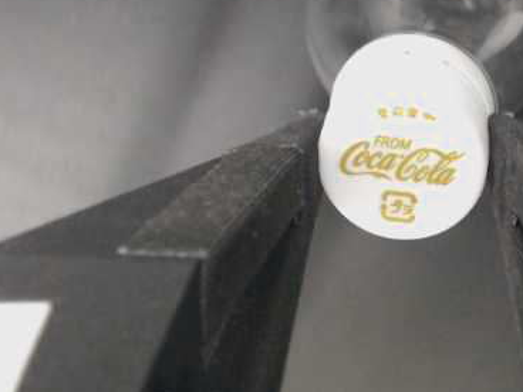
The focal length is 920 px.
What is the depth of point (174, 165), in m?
0.38
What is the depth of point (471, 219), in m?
0.38
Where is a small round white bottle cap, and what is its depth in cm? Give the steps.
Position in the image: (404, 156)
Opposite edges: (393, 237), (417, 32)
Size in the image = √((417 - 393)² + (237 - 32)²) = 206 px
Physical size ≈ 3.7 cm
Depth = focal length · physical size / size in the image = 920 · 3.7 / 206 = 16.5 cm
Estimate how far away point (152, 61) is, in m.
0.37
